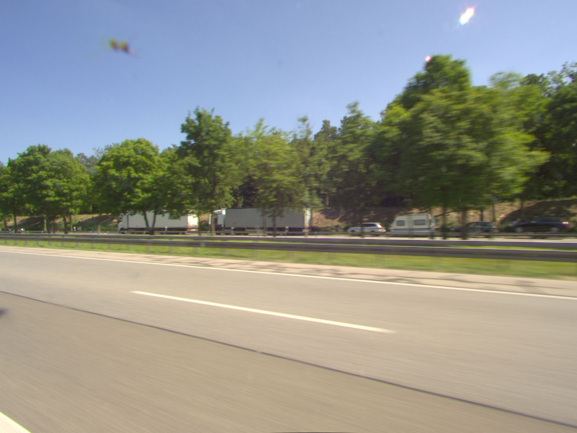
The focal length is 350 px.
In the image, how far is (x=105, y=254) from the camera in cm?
1881

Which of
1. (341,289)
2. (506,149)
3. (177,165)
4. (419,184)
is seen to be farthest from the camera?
(177,165)

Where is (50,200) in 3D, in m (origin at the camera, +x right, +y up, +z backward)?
(-28.57, 1.78, -44.69)

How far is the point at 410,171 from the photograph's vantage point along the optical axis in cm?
2054

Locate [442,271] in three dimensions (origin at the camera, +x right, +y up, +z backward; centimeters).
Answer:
(484, -165, -1077)

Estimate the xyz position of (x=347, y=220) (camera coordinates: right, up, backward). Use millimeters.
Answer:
(9971, -694, -59164)

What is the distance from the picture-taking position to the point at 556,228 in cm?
3126

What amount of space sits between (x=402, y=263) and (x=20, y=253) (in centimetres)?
2015

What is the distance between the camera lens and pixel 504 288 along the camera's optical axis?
8.06 m

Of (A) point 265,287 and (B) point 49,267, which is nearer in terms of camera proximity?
(A) point 265,287

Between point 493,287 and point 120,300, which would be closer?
point 120,300

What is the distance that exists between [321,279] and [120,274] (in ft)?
20.0

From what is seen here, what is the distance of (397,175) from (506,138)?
6966 millimetres

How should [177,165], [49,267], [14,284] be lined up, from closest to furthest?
[14,284]
[49,267]
[177,165]

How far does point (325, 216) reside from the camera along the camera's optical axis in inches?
2464

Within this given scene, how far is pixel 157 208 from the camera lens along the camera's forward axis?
137 feet

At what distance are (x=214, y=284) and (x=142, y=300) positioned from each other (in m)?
2.04

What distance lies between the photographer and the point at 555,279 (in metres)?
9.04

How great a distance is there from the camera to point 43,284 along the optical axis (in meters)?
9.09

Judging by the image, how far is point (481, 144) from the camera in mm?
18106

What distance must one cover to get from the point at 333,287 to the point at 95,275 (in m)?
7.29

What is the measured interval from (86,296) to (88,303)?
82cm

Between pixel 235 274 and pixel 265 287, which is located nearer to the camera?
pixel 265 287
